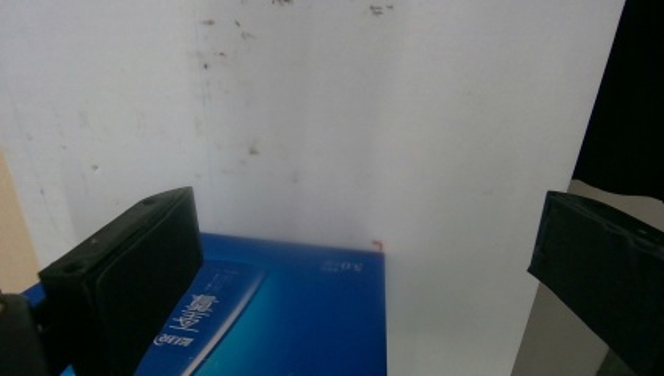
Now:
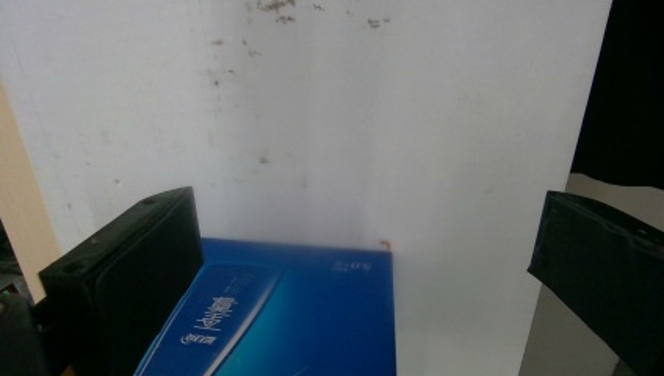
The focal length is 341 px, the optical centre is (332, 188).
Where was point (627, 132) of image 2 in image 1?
[626, 139]
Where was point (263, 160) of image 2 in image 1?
[253, 151]
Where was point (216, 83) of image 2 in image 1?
[206, 66]
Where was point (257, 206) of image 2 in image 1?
[245, 199]
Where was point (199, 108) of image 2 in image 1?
[186, 93]
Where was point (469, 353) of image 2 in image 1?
[459, 360]
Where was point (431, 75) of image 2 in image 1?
[434, 68]
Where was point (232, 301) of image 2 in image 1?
[213, 300]
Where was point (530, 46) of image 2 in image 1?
[538, 41]
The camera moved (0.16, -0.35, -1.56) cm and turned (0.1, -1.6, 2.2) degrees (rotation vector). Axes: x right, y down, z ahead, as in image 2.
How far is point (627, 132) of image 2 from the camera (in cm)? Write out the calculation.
In image 1: (626, 139)
Lens distortion: small
Without the rotation = (626, 139) rotated by (-0.1, 1.6, -2.2) degrees = (641, 127)
Shift in x = 641 − 627 = 14 px
Pixels from centre = 641 − 332 = 309 px
Depth = (focal length × move right − pixels from centre × move ahead) / shift = (341 × 0.16 − 309 × (-1.56)) / 14 = (54.56 − (-482.04)) / 14 = 536.6 / 14 = 38.3 cm
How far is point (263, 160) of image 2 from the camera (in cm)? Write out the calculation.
In image 1: (253, 151)
Lens distortion: small
Without the rotation = (253, 151) rotated by (-0.1, 1.6, -2.2) degrees = (262, 155)
Shift in y = 155 − 160 = -5 px, too small to triangulate
Estimated depth ≈ 30.5 cm
